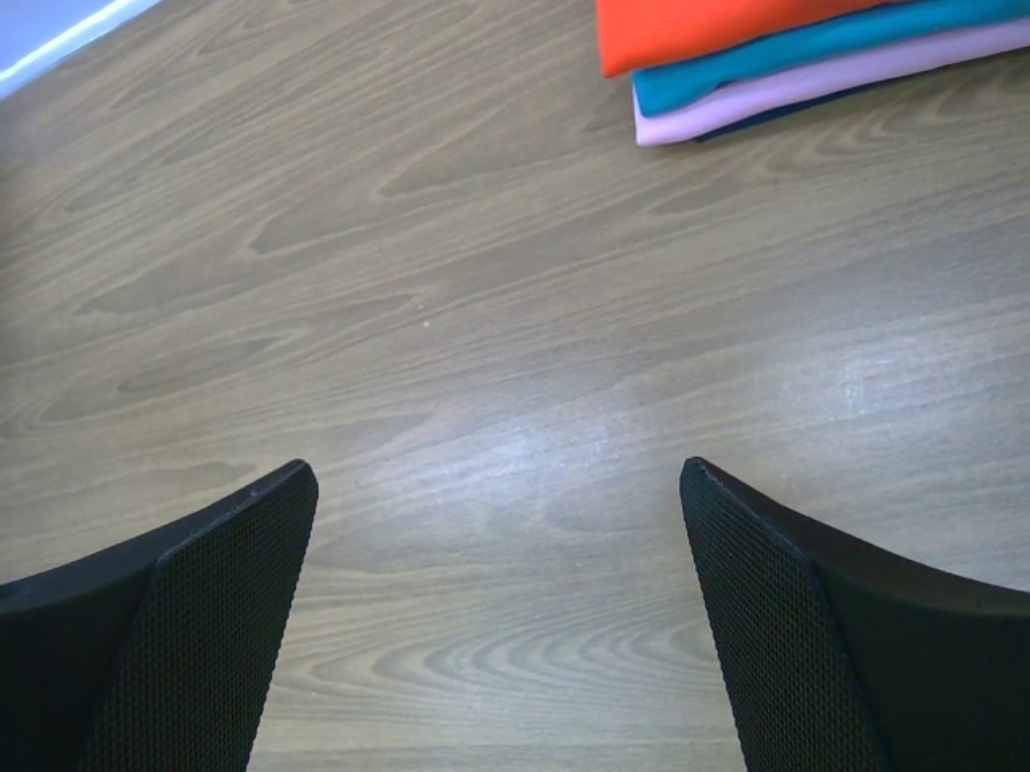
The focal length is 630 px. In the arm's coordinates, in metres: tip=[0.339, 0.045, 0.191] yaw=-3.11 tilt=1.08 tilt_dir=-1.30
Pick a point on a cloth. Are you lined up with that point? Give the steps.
Cloth: at (742, 100)
Where the gripper would land if lowered vertically: (652, 480)
Offset right in the image: about 0.055 m
Offset up in the image: about 0.164 m
Image right, in the arm's axes = (cos(yaw), sin(yaw)) = (cos(-3.11), sin(-3.11)) = (-1.000, -0.032)
Image up, in the arm's axes = (-sin(yaw), cos(yaw)) = (0.032, -1.000)
Move = offset right * image right + offset up * image up = 0.055 * (-1.000, -0.032) + 0.164 * (0.032, -1.000) = (-0.050, -0.166) m
New position = tip + move = (0.339, 0.045) + (-0.050, -0.166) = (0.289, -0.121) m
Length of the move = sqrt((-0.050)^2 + (-0.166)^2) = 0.173 m
Lined up (within 0.02 m)? 0.173 >= 0.02, so no
